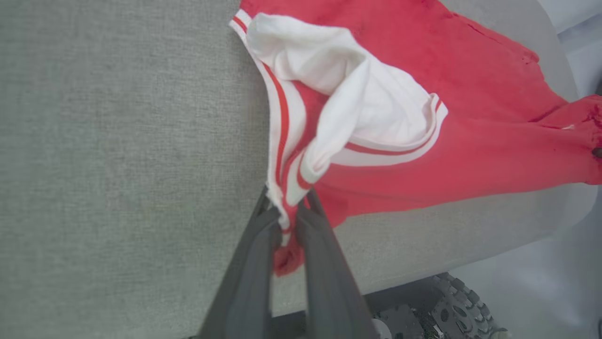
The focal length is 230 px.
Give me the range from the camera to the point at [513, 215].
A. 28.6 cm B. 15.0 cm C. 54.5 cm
A.

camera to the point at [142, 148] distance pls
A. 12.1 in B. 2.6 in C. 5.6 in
C.

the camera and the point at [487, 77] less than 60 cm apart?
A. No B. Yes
B.

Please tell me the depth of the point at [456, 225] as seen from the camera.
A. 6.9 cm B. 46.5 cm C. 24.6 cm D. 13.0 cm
C.

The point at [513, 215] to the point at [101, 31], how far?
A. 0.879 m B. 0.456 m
B.

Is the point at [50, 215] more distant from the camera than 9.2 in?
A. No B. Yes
A.

